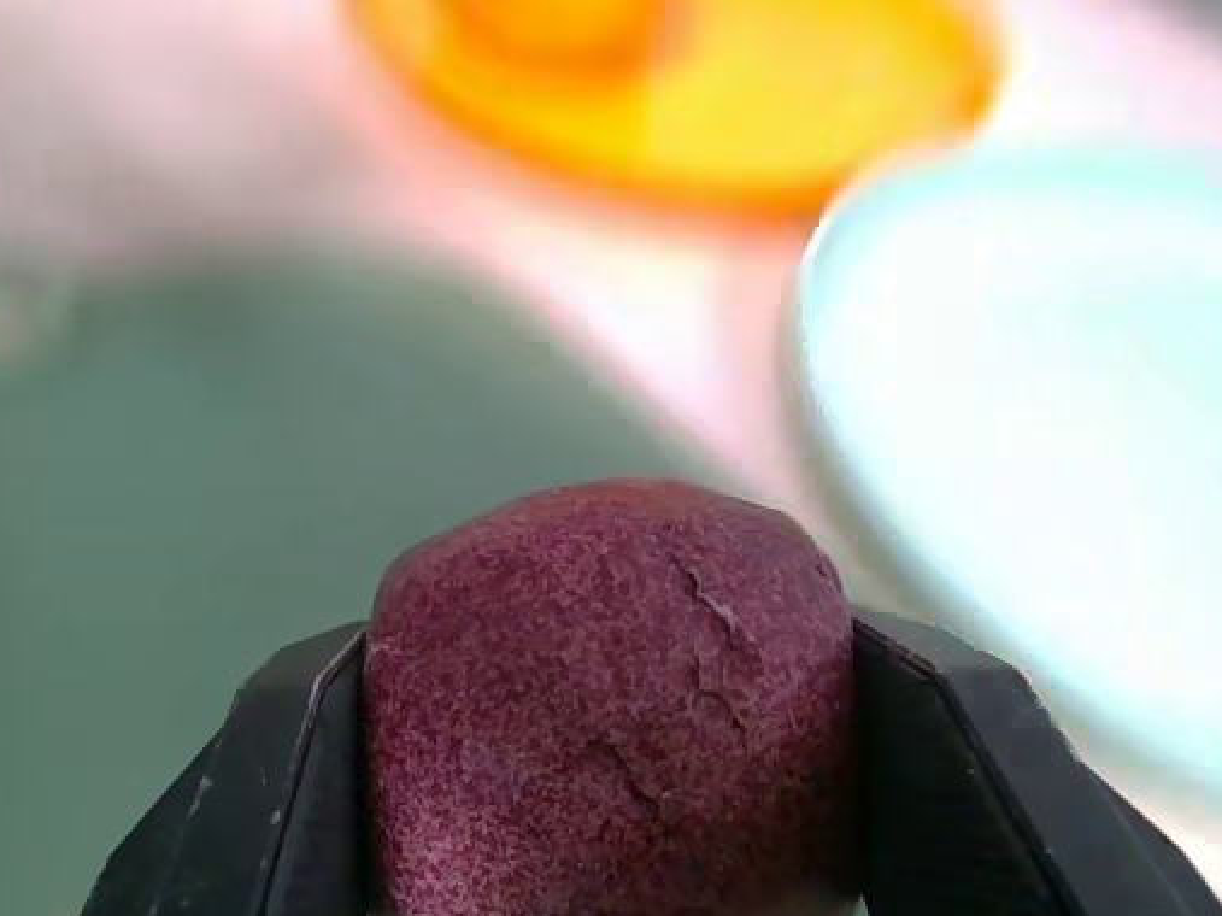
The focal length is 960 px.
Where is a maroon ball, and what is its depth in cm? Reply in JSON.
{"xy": [611, 668], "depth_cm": 7.7}
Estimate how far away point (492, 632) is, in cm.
8.0
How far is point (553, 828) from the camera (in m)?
0.07
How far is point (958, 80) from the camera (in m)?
0.29
